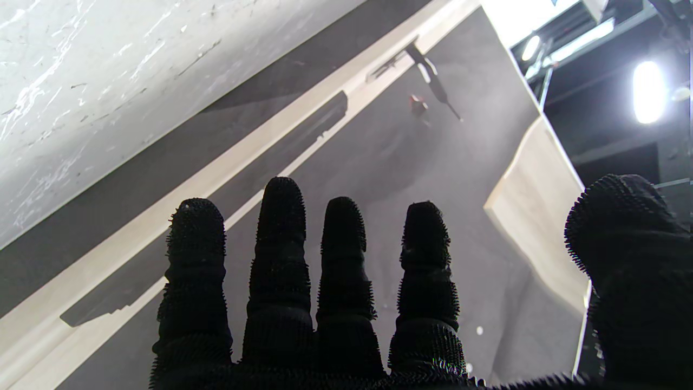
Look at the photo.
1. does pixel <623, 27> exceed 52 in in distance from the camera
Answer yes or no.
yes
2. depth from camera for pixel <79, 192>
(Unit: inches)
~15.3 in
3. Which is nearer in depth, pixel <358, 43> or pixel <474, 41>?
pixel <358, 43>
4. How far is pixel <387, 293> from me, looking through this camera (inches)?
~24.6 in
